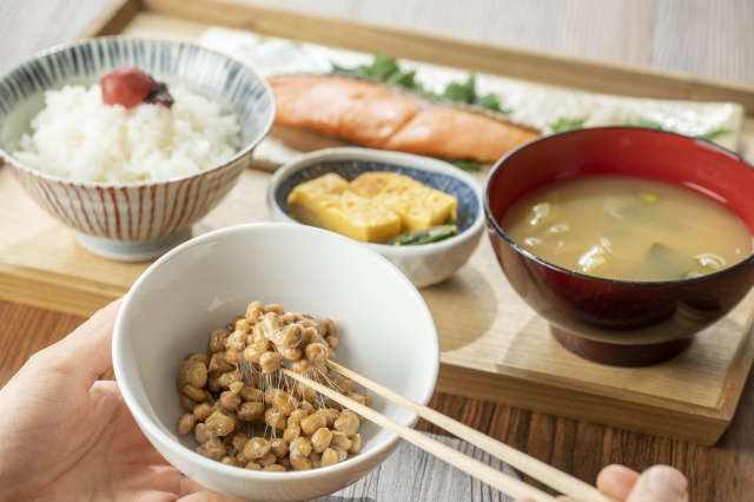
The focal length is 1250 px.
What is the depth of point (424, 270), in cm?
52.9
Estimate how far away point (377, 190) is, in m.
0.565
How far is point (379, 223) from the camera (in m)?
0.534
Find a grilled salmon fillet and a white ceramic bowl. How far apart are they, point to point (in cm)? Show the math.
Grilled salmon fillet: pixel (391, 118), depth ≈ 62.7 cm
White ceramic bowl: pixel (411, 166), depth ≈ 57.7 cm
Offset in the image plane ≈ 2.9 cm
Depth offset = 62.7 - 57.7 = 5.0 cm
Total distance = sqrt(offset in the image plane^2 + depth offset^2) = sqrt(2.9^2 + 5.0^2) = 5.8 cm
